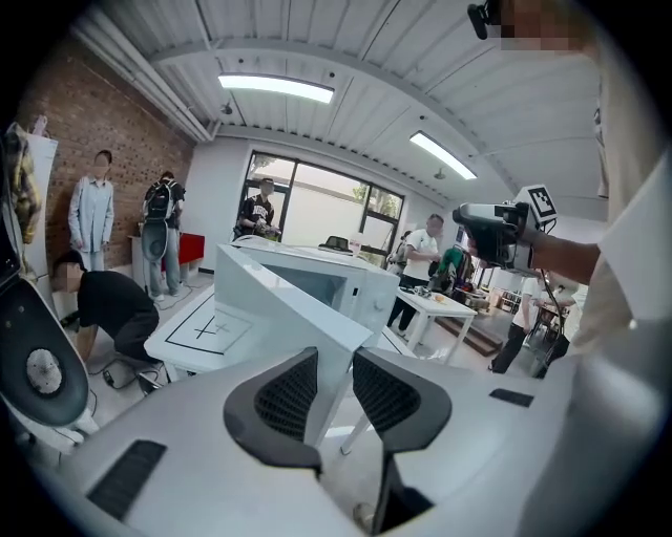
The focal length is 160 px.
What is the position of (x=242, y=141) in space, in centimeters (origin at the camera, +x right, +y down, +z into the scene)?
(-189.1, -257.6, 237.3)

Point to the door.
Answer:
(275, 299)

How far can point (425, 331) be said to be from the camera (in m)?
2.00

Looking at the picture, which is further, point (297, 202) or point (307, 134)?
point (297, 202)

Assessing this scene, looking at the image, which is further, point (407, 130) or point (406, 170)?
point (406, 170)

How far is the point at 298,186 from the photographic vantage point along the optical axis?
313.6 cm

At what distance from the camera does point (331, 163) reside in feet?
9.65

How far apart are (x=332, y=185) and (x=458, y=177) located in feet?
8.84

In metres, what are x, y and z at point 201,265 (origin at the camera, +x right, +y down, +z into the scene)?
(-2.791, -0.071, 2.686)

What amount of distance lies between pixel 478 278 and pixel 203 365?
23.855 feet

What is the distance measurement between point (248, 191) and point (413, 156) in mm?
3318

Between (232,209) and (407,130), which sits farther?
(232,209)

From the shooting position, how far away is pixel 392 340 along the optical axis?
0.57 m

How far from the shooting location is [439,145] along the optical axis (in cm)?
145.5

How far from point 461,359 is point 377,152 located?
3.83m

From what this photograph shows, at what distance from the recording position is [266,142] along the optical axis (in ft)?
8.26

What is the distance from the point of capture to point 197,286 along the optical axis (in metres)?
2.12

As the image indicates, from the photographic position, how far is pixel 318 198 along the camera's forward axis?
3.33 metres
